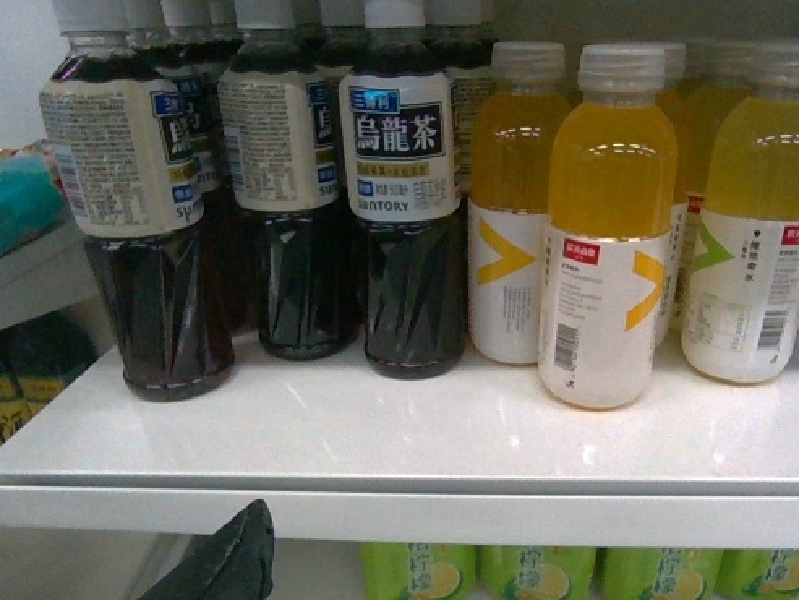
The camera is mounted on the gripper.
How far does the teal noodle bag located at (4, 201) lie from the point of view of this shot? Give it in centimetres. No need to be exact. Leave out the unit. 44
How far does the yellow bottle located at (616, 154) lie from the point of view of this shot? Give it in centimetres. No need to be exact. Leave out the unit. 31
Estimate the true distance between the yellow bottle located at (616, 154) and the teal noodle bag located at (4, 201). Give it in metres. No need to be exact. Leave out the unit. 0.41
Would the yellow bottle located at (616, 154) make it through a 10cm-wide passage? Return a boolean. true
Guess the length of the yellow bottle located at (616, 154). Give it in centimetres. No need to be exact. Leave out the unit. 19
